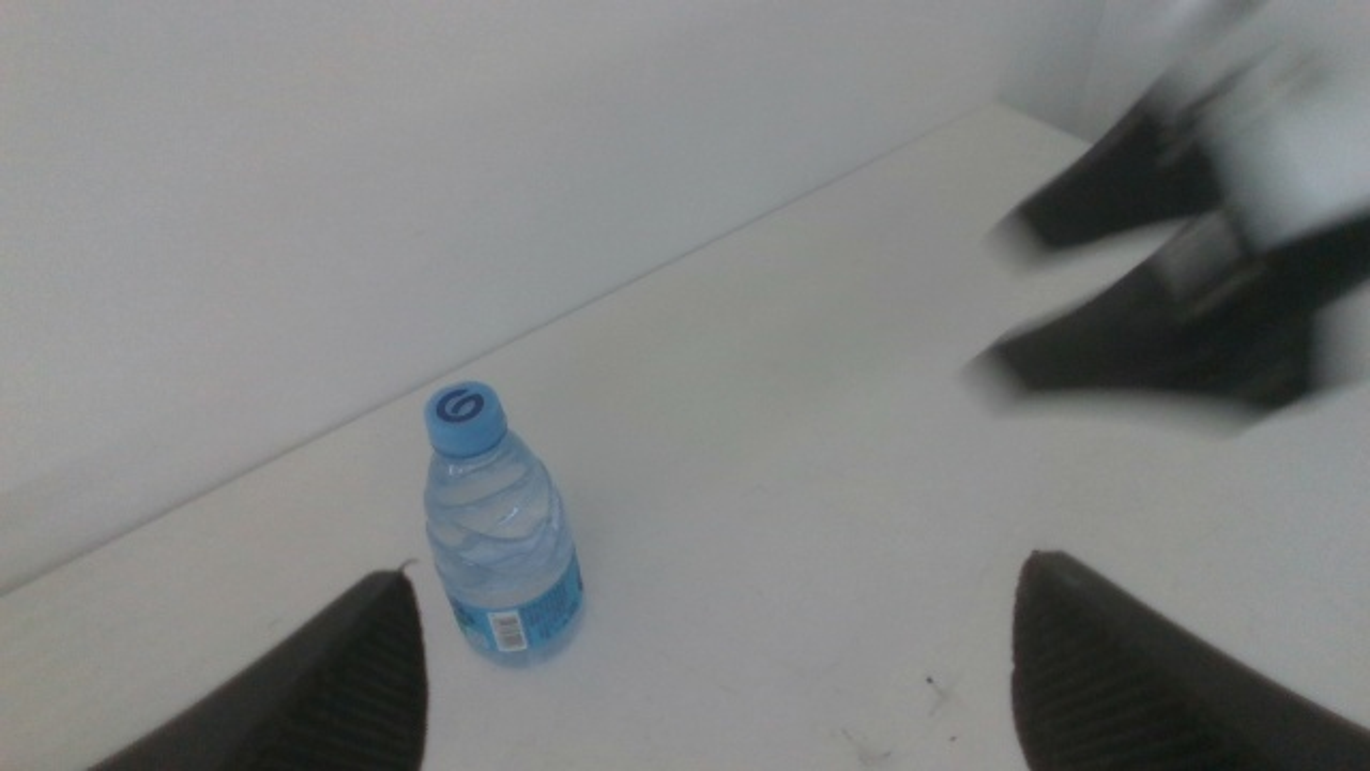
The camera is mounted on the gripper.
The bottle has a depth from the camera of 16.7 inches.
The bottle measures 2.5 inches across.
